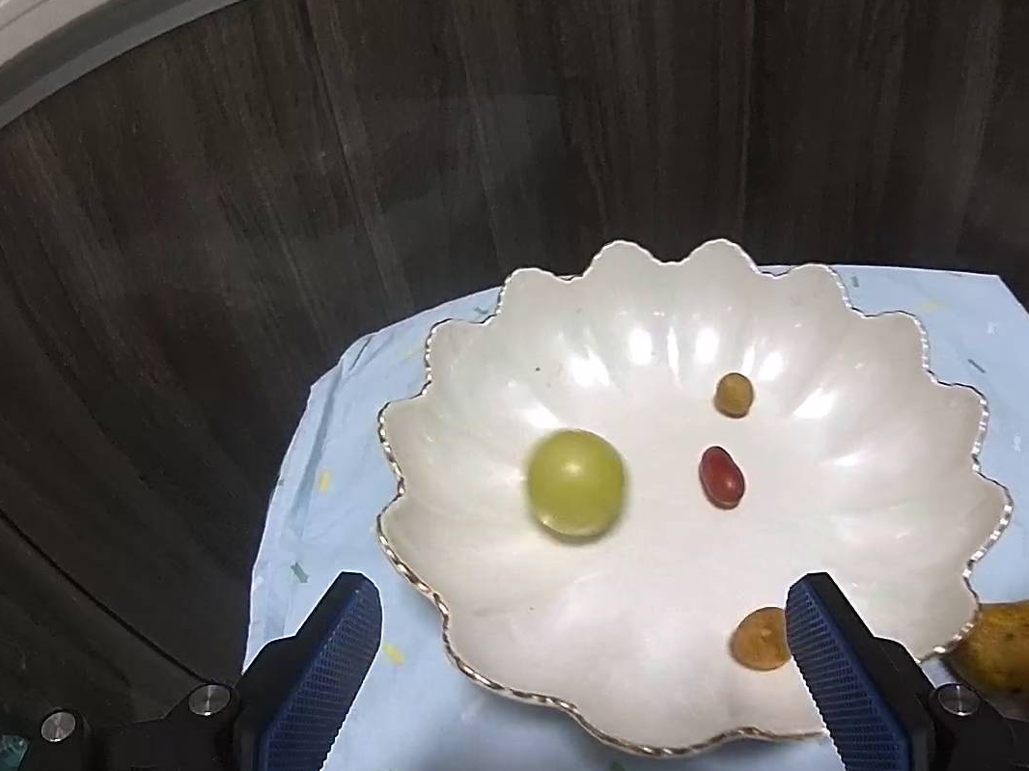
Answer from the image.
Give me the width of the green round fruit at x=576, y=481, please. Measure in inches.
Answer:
Roughly 1.7in.
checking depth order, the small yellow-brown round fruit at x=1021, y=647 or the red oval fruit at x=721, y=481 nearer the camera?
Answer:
The small yellow-brown round fruit.
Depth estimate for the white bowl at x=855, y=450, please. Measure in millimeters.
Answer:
Roughly 298mm.
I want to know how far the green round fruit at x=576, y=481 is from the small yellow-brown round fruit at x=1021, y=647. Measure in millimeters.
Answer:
Roughly 215mm.
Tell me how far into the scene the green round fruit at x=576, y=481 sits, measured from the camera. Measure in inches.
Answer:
Roughly 9.9in.
